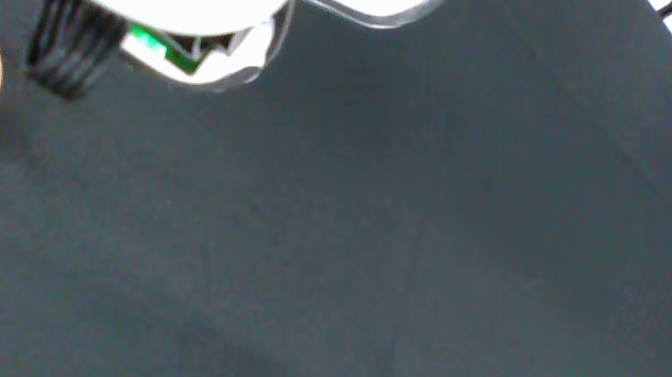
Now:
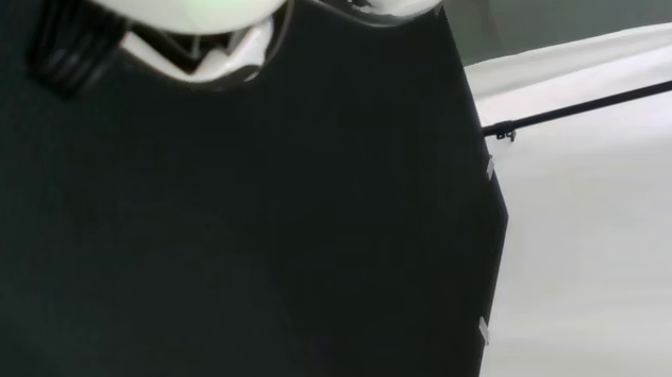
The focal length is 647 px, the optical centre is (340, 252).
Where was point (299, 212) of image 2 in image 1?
[476, 161]
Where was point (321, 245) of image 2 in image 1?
[510, 188]
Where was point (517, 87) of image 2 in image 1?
out of view
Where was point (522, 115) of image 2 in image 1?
out of view
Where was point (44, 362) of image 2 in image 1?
[280, 364]
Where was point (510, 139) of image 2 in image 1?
out of view
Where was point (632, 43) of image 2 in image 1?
out of view
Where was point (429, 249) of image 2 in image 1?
[633, 158]
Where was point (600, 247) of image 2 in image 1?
out of view
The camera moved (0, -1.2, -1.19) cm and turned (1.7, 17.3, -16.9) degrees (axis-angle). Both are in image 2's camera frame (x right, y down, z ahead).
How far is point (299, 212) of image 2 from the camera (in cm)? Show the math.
Same point in image 1: (476, 161)
Lens distortion: small
Corrected for the turn = (476, 161) rotated by (-1.7, -17.3, 16.9) degrees = (298, 196)
Parallax in y = 196 - 212 = -16 px
Pixels from centre = 196 - 252 = -56 px
Depth = (focal length * move down - pixels from centre * move ahead) / parallax = (647 * (-1.2) - (-56) * (-1.19)) / (-16) = (-776.4 - 66.64) / (-16) = -843.04 / (-16) = 52.7 cm
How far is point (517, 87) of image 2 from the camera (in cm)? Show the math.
Same point in image 1: out of view, so can't triangulate
Depth by eye ≈ 126.3 cm
